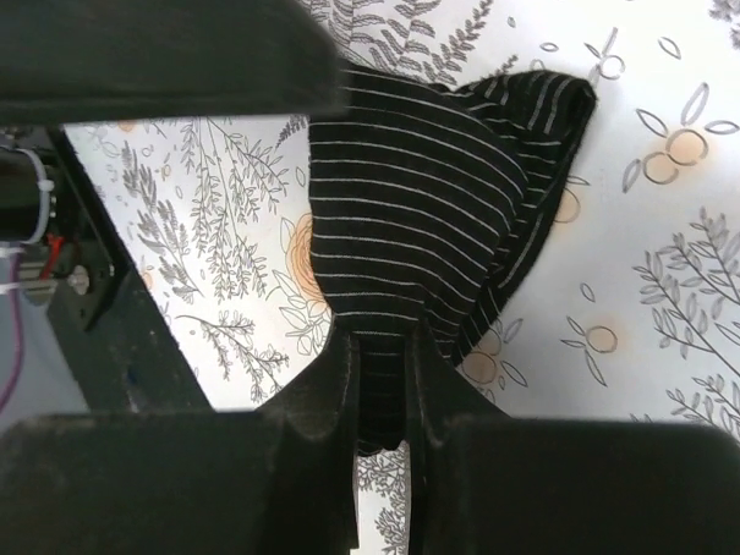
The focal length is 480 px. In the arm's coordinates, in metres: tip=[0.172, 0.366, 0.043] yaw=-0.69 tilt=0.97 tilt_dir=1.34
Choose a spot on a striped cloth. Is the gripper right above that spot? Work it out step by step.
Striped cloth: at (438, 182)
Where the gripper would land: (387, 328)
Error right in the picture ≈ 0.020 m
Error up in the picture ≈ 0.043 m
Picture right, in the arm's axes = (cos(yaw), sin(yaw)) = (cos(-0.69), sin(-0.69)) = (0.771, -0.637)
Picture up, in the arm's axes = (-sin(yaw), cos(yaw)) = (0.637, 0.771)
Move = error right × picture right + error up × picture up = 0.020 × (0.771, -0.637) + 0.043 × (0.637, 0.771) = (0.043, 0.020) m
Goal = tip + move = (0.172, 0.366) + (0.043, 0.020) = (0.215, 0.386) m
Length of the move = √(0.043² + 0.020²) = 0.047 m
Lined up (within 0.02 m)? 0.047 ≥ 0.02, so no
